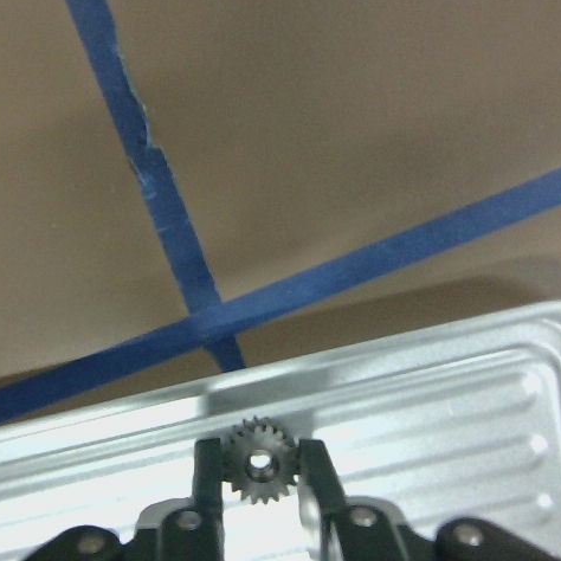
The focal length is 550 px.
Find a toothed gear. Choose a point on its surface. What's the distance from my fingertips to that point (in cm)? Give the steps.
Where the fingertips would meet: at (259, 475), depth ≈ 16.0 cm
Toothed gear: at (259, 453), depth ≈ 14.7 cm
Ahead = object depth − fingertip depth = 14.7 − 16.0 = -1.3 cm
Right of the fingertips ≈ -0.1 cm
Down from the fingertips ≈ -1.0 cm
Total distance = √(ahead² + right² + down²) = √((-1.3)² + (-0.1)² + (-1.0)²) = 1.6 cm
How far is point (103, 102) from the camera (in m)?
0.15
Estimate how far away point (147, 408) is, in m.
0.16
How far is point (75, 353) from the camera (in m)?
0.16
